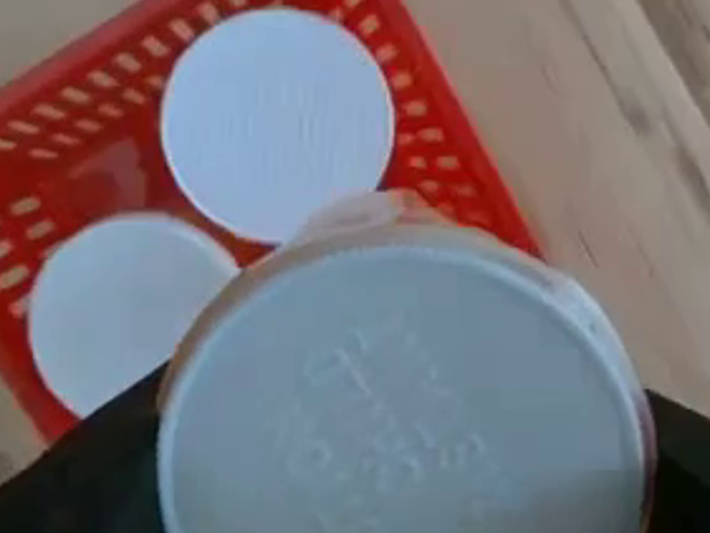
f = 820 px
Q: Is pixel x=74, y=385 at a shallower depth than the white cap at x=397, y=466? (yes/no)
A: no
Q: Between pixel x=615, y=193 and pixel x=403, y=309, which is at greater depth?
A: pixel x=615, y=193
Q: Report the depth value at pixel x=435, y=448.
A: about 76 millimetres
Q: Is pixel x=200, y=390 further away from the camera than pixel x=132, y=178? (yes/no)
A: no
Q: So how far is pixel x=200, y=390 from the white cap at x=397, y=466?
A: about 19 millimetres
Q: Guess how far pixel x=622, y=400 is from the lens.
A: about 75 millimetres
